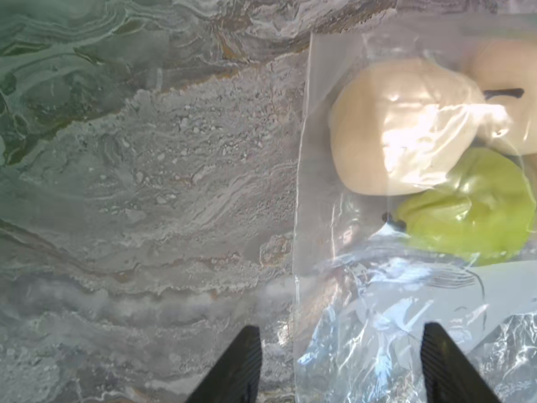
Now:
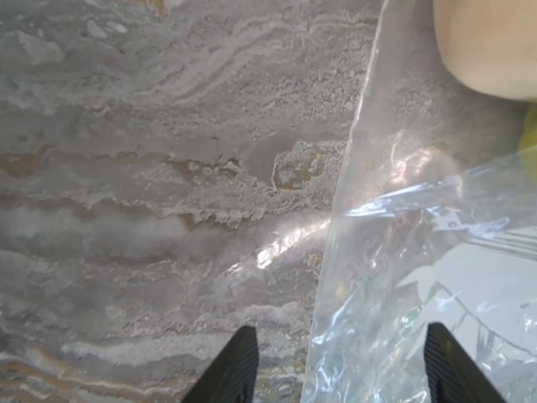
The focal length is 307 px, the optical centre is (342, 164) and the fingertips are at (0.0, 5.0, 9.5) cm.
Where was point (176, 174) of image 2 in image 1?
[204, 267]
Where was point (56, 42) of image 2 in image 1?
[142, 210]
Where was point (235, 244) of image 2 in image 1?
[242, 304]
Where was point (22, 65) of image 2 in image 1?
[127, 225]
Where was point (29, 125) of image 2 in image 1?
[129, 254]
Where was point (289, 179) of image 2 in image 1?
[270, 258]
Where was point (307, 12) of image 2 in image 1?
[267, 165]
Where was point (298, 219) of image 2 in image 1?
[279, 282]
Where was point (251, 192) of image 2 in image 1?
[248, 270]
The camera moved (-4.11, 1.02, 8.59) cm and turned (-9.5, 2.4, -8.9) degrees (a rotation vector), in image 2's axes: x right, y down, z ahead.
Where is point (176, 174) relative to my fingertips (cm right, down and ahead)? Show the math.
Same point in image 1: (204, 267)
Lens distortion: small, but non-square pixels can throw off triangulation
Depth by eye ≈ 10.9 cm
Right of the camera = (x − centre x) × depth ÷ focal length = (176 − 342) × 10.9 ÷ 307 = -5.9 cm
Down from the camera = (y − centre y) × depth ÷ focal length = (174 − 164) × 10.9 ÷ 307 = 0.4 cm
From the fingertips = (right, down, depth) − fingertips = (-5.9, 0.4, 10.9) − (0.0, 5.0, 9.5) = (-5.9, -4.6, 1.4) cm
Is that point where the fingertips would close? no
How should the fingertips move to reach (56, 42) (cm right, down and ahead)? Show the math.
Same point in image 1: (142, 210)
Lens distortion: small, but non-square pixels can throw off triangulation
Depth by eye ≈ 9.0 cm
Right of the camera ≈ -8.4 cm
Down from the camera ≈ -3.4 cm
From the fingertips = (right, down, depth) − fingertips = (-8.4, -3.4, 9.0) − (0.0, 5.0, 9.5) = (-8.4, -8.4, -0.5) cm
Is that point where the fingertips would close? no
